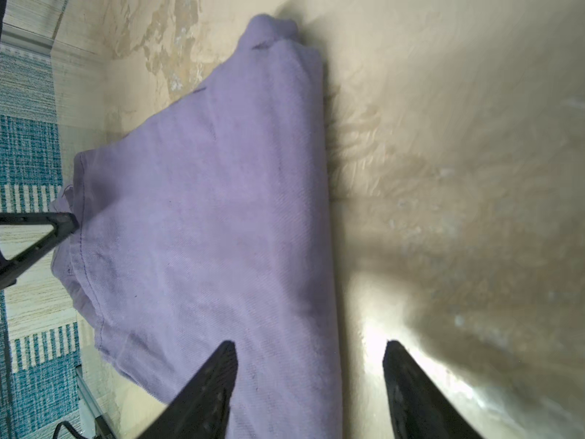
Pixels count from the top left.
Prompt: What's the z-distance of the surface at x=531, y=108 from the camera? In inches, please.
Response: around 3 inches

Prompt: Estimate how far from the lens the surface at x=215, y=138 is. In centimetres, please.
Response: around 16 centimetres

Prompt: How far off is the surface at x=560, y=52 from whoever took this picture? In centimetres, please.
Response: around 7 centimetres

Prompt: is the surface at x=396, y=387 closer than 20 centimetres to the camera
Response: yes

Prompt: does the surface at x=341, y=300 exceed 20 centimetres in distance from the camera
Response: no

